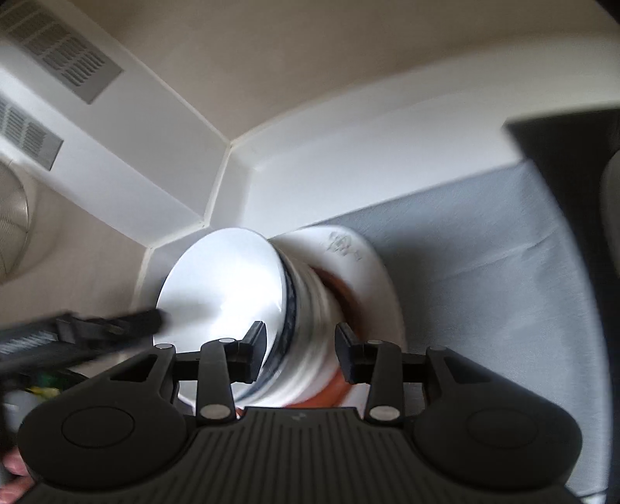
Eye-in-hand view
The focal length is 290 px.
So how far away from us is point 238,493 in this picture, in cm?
3.5 centimetres
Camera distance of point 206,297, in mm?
205 millimetres
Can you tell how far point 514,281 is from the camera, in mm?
183 millimetres
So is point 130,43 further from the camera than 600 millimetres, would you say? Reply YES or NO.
NO
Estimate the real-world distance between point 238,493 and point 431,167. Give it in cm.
31.2 centimetres
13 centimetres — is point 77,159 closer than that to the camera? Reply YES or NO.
NO
